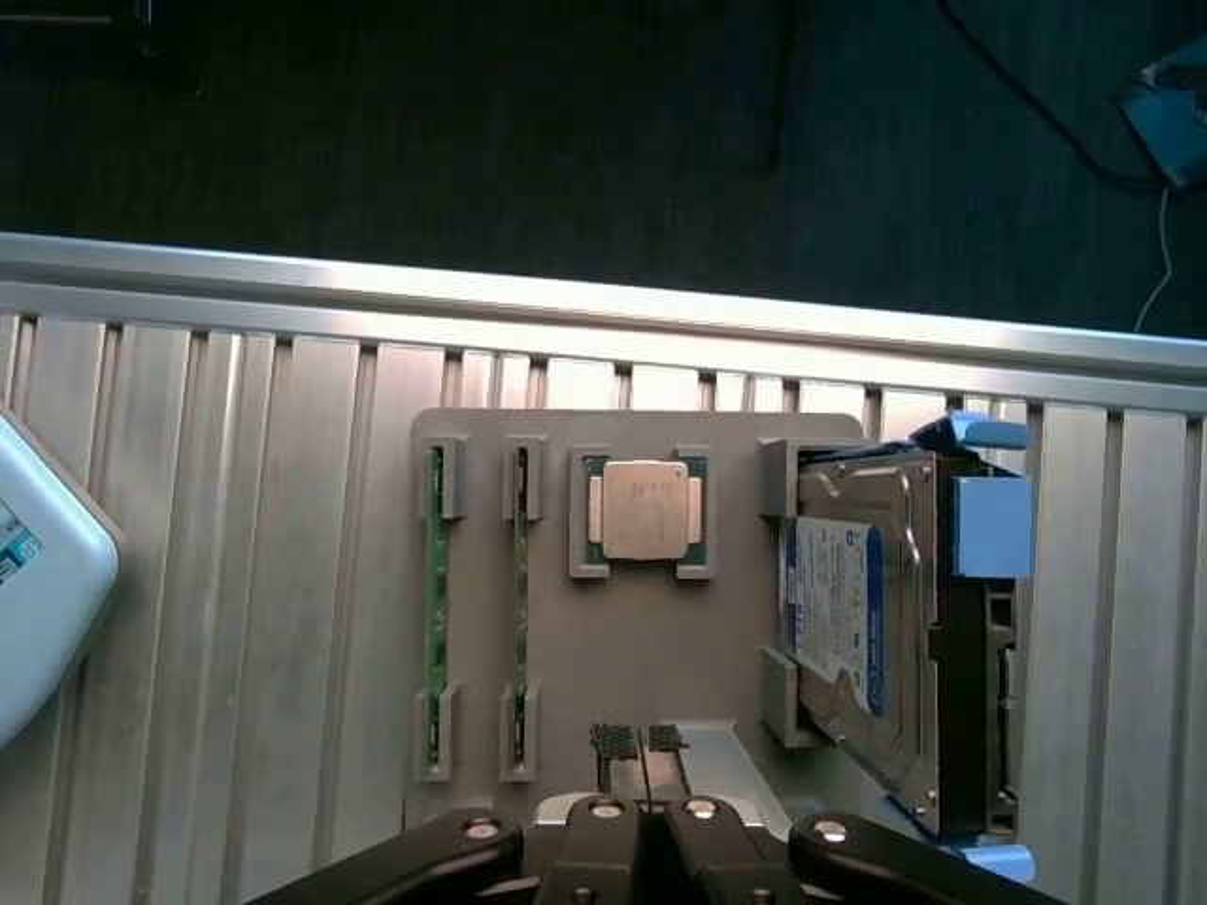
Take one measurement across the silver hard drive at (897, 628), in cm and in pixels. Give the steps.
Actual size ~ 10.2 cm
Edges: (897, 451), (897, 804)
Size in the image = 804 - 451 = 353 px
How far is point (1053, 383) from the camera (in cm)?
35.7
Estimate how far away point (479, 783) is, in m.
0.330
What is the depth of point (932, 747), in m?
0.194
